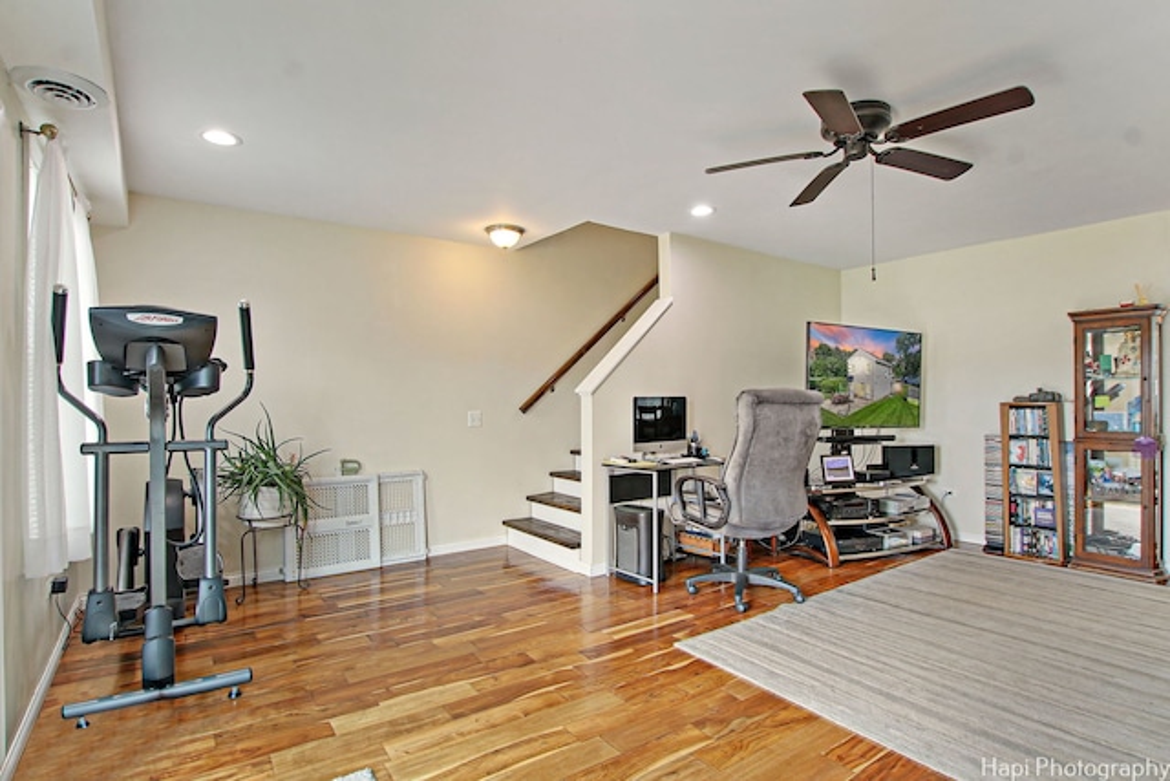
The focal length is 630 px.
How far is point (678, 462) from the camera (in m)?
4.098
